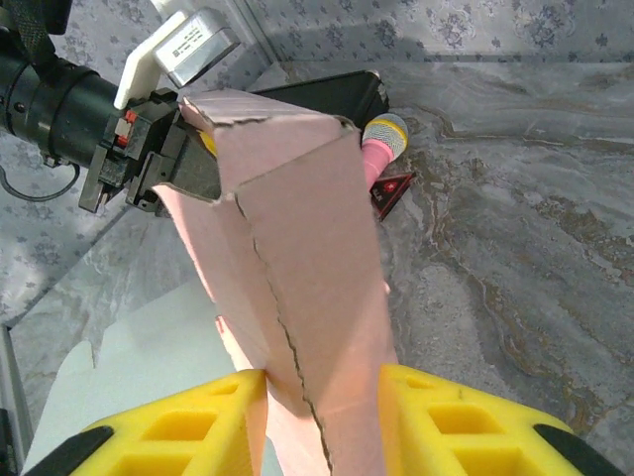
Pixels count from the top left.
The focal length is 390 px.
### Please estimate how far the surface at (x=181, y=342) lies from the surface at (x=539, y=172). In metres, please.
~0.408 meters

### For the log: distance between the surface at (x=325, y=49) and the surface at (x=319, y=231) (metres)?
~0.721 meters

### camera to the surface at (x=102, y=277) distance pls
In metres, please.
~0.613 meters

### Quick sanity check: the surface at (x=319, y=231) more than 0.1 meters out from the camera? Answer yes or no.
No

### Measure the surface at (x=194, y=63) to the surface at (x=102, y=277), straight line. In metres, please.
~0.510 meters

### quick check: the surface at (x=194, y=63) or the surface at (x=408, y=443) closer to cam?
The surface at (x=408, y=443)

